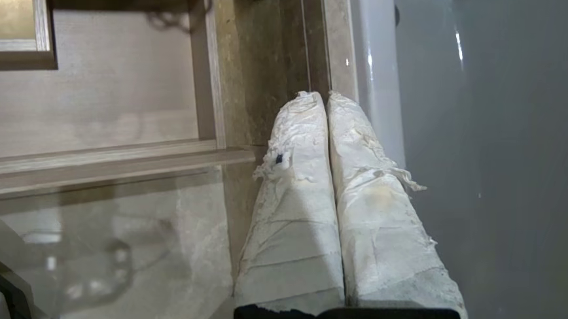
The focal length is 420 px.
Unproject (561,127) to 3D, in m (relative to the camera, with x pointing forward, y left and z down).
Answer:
(1.019, -0.685, -0.078)

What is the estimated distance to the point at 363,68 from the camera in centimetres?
62.5

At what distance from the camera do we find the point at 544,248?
3.686ft

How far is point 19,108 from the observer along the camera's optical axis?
2.391ft

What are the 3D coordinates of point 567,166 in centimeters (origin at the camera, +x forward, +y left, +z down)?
(103.3, -70.4, 1.7)

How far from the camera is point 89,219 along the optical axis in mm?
1028

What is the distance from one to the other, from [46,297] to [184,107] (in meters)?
0.570

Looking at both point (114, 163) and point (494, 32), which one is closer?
point (114, 163)

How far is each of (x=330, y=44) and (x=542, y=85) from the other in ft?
2.281

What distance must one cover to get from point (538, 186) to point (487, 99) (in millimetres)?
263

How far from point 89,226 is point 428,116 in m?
0.930

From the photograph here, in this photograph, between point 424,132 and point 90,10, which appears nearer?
point 90,10

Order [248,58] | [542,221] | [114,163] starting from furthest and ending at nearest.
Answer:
[542,221], [248,58], [114,163]

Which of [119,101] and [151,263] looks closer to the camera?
[119,101]

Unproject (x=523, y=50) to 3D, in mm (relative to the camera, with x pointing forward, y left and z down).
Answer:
(1030, -604, -274)

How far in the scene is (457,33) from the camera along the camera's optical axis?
1.138 m

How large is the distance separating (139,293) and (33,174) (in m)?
0.568

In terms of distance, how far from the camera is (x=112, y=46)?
789 mm

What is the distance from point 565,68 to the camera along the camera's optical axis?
3.223ft

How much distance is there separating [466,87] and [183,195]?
0.840 m

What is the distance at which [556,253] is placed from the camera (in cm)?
110.4

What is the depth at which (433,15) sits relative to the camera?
44.70 inches

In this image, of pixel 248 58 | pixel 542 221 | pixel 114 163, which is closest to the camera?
pixel 114 163
